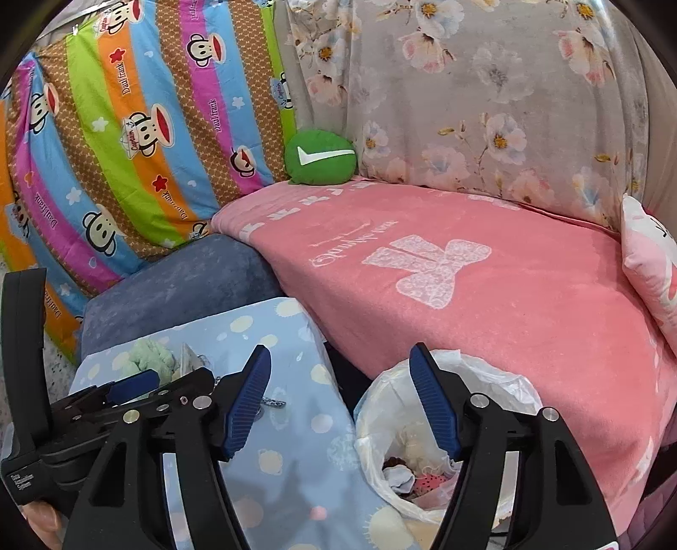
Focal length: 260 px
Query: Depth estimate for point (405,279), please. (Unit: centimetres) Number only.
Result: 48.3
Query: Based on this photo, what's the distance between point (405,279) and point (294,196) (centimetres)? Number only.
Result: 72.7
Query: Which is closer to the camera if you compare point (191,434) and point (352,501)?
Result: point (191,434)
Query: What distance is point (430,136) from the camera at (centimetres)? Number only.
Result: 82.8
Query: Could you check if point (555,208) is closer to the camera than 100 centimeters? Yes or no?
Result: yes
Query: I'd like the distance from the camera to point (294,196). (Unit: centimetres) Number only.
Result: 103.4
